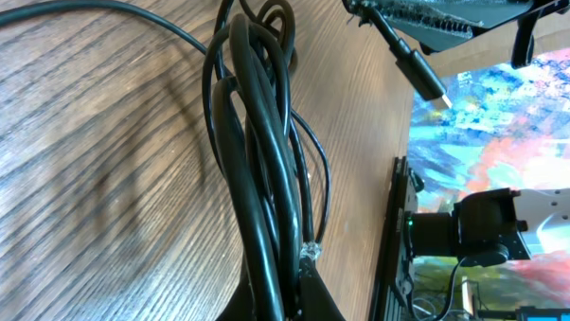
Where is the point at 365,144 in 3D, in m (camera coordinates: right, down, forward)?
(0.114, -0.023, 0.436)

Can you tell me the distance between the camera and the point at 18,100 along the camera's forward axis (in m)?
0.12

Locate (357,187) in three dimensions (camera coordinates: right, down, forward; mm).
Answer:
(93, 35, 393)

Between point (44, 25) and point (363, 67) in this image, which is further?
point (363, 67)

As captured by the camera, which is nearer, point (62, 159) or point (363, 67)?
point (62, 159)

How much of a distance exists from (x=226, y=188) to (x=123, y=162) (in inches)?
2.75

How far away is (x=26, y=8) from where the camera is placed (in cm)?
12.2

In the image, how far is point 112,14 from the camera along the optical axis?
0.15 metres

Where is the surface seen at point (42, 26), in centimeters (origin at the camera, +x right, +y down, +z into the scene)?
(-10.0, -5.5, 12.7)

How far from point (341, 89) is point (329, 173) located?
4.84 inches

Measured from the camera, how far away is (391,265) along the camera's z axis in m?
0.40

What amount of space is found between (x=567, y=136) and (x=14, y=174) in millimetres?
1157

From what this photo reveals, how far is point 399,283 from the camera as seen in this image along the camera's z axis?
1.297ft

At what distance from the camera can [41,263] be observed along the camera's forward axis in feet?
0.39

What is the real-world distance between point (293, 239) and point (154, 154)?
0.12 metres

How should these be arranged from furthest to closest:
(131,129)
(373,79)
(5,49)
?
1. (373,79)
2. (131,129)
3. (5,49)

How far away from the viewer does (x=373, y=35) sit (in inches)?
21.25

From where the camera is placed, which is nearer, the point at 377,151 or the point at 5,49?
the point at 5,49

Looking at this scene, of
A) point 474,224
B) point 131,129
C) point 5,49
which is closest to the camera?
point 5,49

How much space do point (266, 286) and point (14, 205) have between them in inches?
4.29

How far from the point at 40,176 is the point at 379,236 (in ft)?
1.33

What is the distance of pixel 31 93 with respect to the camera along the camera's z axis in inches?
4.78

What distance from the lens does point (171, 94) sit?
0.578 feet
